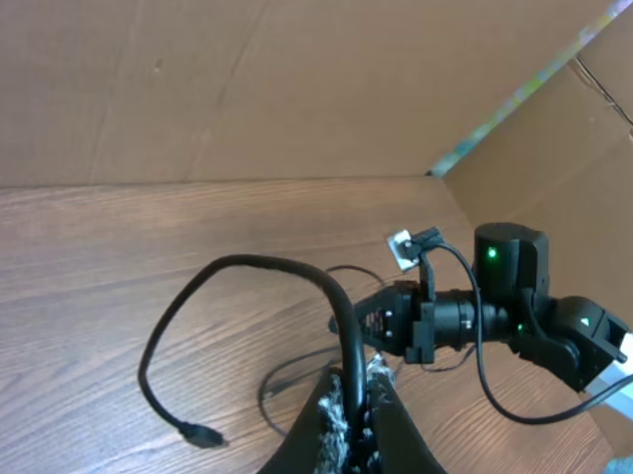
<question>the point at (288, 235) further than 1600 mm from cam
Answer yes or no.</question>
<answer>no</answer>
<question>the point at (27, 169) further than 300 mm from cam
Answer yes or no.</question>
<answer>yes</answer>
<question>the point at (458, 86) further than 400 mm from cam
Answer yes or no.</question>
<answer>yes</answer>
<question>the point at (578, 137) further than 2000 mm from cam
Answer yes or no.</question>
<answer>no</answer>
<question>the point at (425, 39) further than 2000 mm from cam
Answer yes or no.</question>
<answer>no</answer>
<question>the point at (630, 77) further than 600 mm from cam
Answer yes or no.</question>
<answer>yes</answer>
